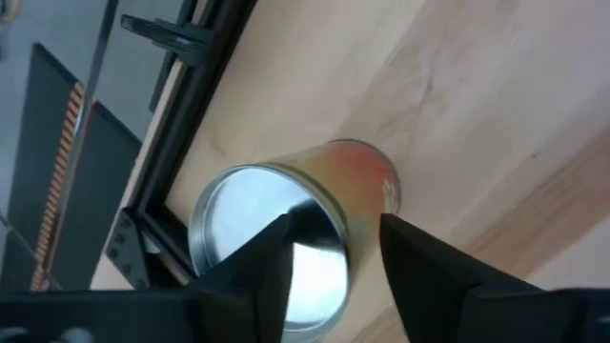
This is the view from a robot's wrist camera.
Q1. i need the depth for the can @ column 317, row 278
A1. 0.112 m

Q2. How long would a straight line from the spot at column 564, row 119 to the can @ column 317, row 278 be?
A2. 0.148 m

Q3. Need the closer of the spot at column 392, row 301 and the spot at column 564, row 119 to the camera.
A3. the spot at column 564, row 119

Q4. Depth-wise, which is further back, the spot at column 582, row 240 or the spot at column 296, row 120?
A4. the spot at column 296, row 120

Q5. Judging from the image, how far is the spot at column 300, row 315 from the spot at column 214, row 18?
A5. 0.211 m

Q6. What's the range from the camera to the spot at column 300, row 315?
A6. 0.118 m

